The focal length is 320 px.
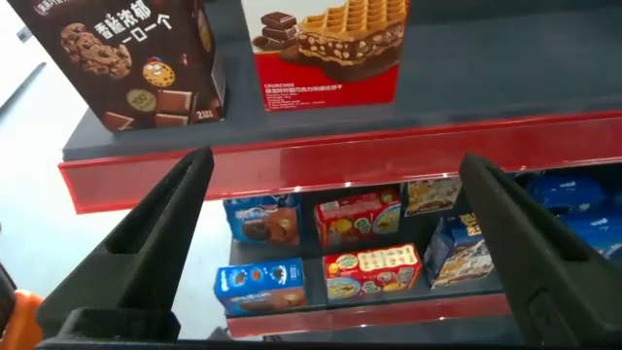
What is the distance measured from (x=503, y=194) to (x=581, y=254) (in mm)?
25

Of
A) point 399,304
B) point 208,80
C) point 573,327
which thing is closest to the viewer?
point 573,327

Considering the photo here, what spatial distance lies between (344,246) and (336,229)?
46 millimetres

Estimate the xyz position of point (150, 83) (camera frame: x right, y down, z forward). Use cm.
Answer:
(-9.2, -5.6, 18.2)

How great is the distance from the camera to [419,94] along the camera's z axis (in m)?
0.215

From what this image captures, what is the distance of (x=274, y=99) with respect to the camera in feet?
0.662

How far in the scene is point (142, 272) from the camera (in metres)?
0.075

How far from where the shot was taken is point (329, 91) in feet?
0.657

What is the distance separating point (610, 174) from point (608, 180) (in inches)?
0.41

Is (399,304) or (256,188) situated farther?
(399,304)

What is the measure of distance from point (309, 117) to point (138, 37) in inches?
4.03

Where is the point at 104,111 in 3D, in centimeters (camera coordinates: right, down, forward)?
(-12.5, -4.2, 19.2)

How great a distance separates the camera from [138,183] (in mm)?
206

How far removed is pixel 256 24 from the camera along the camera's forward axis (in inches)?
6.43

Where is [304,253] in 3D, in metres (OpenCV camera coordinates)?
(-0.009, 0.123, 0.533)

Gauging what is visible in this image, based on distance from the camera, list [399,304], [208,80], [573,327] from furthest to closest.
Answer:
[399,304]
[208,80]
[573,327]

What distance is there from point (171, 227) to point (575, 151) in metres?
0.257

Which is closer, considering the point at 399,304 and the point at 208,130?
the point at 208,130

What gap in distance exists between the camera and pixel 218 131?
0.202 m

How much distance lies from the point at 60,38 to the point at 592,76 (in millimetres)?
328

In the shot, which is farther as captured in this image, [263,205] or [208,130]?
[263,205]

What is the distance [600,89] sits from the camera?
213 millimetres

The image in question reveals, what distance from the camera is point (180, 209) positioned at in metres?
0.097
